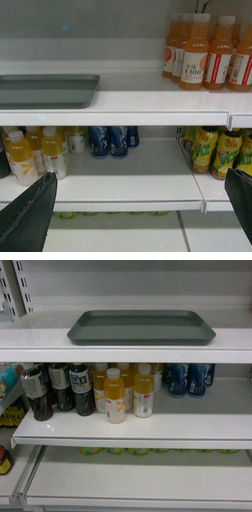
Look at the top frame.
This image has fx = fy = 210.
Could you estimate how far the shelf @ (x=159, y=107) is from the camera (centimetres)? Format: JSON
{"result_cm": 50.3}
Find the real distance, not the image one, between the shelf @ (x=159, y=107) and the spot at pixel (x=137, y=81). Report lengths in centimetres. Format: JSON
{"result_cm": 21.7}
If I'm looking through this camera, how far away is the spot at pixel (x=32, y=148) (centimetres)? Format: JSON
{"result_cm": 64.6}
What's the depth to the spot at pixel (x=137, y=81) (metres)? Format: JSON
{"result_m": 0.689}
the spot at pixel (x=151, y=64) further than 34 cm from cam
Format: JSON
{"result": true}
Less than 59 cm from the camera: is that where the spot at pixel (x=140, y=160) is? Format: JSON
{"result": false}
